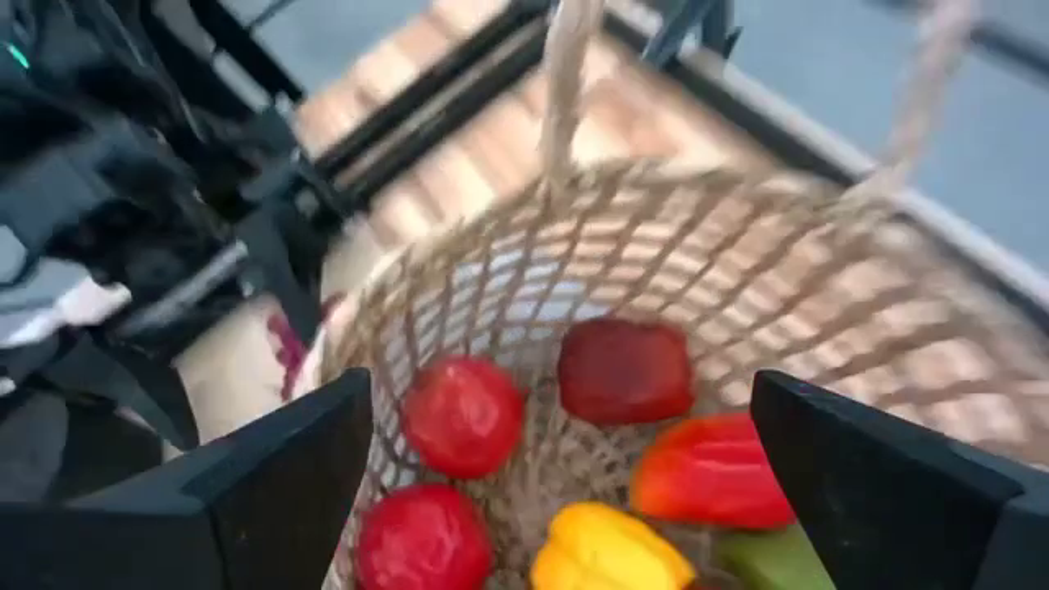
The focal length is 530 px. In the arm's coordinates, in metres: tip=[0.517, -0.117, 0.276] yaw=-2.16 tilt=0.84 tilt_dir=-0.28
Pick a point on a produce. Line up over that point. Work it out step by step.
Produce: at (653, 453)
Where the gripper would land: (667, 488)
Error right in the image ≈ -0.006 m
Error up in the image ≈ 0.020 m
Image right, in the arm's axes = (cos(yaw), sin(yaw)) = (cos(-2.16), sin(-2.16)) = (-0.556, -0.831)
Image up, in the arm's axes = (-sin(yaw), cos(yaw)) = (0.831, -0.556)
Move = error right × image right + error up × image up = -0.006 × (-0.556, -0.831) + 0.020 × (0.831, -0.556) = (0.020, -0.006) m
New position = tip + move = (0.517, -0.117) + (0.020, -0.006) = (0.537, -0.123) m
Distance to move = √(0.020² + (-0.006)²) = 0.021 m
Lined up before moving (within 0.02 m)? 0.021 ≥ 0.02, so no
